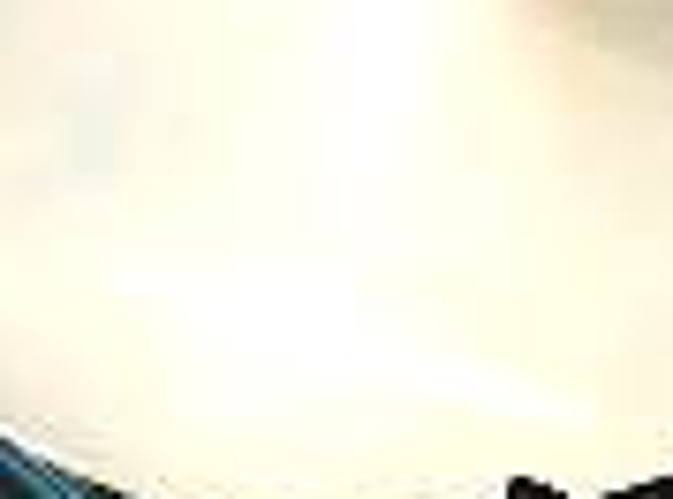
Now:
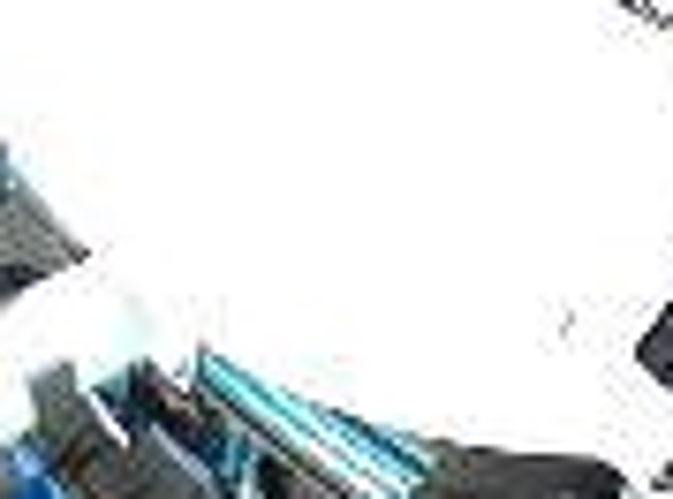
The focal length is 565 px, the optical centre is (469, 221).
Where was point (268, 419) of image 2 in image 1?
[8, 468]
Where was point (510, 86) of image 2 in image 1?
[184, 146]
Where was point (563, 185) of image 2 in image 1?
[231, 251]
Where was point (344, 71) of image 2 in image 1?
[40, 113]
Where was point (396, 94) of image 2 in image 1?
[84, 142]
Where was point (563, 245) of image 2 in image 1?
[233, 313]
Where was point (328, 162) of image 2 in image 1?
[24, 205]
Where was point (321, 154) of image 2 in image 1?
[17, 196]
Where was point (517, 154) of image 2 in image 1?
[189, 217]
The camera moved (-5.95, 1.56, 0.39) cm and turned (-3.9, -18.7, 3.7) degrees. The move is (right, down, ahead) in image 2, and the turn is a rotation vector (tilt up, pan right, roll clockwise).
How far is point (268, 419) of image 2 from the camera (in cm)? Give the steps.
Match in image 1: (8, 468)
Lens distortion: too large to triangulate
Estimated depth ≈ 48.5 cm
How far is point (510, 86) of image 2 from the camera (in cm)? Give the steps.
Match in image 1: (184, 146)
Lens distortion: too large to triangulate
Estimated depth ≈ 22.9 cm
